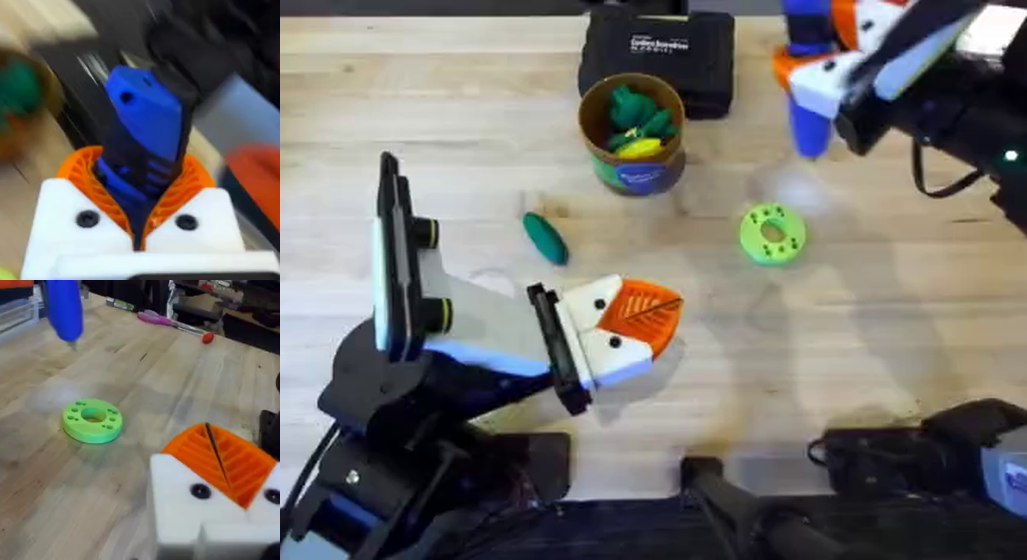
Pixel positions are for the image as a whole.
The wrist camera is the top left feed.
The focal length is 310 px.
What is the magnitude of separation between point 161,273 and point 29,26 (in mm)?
546

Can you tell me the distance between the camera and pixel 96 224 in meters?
0.117

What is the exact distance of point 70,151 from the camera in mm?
442

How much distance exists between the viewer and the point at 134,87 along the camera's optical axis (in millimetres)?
139

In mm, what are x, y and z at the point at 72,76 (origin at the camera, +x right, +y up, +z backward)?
(-95, 89, -437)

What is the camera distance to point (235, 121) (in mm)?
1415

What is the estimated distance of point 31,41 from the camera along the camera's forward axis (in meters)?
0.440

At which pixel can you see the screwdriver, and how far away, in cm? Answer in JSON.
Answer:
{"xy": [140, 139], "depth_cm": 14.4}

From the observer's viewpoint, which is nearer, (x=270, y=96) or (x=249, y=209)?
(x=249, y=209)

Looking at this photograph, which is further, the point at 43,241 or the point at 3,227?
the point at 3,227

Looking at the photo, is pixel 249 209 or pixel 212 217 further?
pixel 249 209

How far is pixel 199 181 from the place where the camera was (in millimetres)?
144

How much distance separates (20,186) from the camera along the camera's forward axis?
1.247 ft

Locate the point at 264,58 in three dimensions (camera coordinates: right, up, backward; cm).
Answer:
(78.4, 51.1, -198.8)

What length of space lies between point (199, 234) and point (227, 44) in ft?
5.568

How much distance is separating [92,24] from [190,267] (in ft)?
2.000

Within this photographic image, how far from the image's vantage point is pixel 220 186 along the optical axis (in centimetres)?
46.9

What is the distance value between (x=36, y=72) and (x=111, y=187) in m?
0.274
